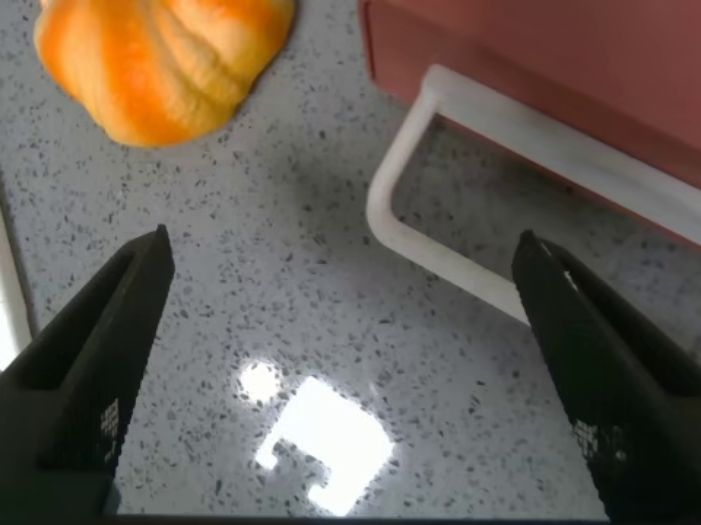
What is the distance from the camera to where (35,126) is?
0.691 ft

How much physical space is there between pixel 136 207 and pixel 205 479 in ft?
0.420

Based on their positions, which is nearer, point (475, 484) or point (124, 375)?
point (124, 375)

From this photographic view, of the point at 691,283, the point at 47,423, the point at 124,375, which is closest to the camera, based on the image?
the point at 47,423

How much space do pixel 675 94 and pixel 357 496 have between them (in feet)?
0.591

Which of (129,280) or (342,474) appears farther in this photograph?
(342,474)

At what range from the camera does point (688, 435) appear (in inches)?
2.85

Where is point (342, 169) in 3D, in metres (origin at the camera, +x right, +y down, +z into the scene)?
(-0.004, -0.039, 0.200)

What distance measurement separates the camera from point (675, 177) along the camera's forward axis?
132 millimetres

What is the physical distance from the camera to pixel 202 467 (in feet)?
0.687

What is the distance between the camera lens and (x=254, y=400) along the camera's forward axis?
206mm

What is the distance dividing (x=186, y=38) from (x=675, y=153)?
0.149 metres

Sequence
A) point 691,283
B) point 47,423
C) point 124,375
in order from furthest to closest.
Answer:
point 691,283
point 124,375
point 47,423

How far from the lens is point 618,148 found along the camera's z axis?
132 mm

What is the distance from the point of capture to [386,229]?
0.509ft

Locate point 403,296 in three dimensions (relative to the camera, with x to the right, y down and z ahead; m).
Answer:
(0.022, 0.014, 0.200)

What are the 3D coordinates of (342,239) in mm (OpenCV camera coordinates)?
(-4, -10, 201)

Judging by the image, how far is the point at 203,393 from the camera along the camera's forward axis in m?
0.208

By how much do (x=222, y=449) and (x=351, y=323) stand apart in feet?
0.272

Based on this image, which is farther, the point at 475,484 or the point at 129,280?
the point at 475,484

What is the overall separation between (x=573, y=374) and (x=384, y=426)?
11.5cm

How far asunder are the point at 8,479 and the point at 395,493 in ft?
0.565

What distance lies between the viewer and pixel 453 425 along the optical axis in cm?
20.0
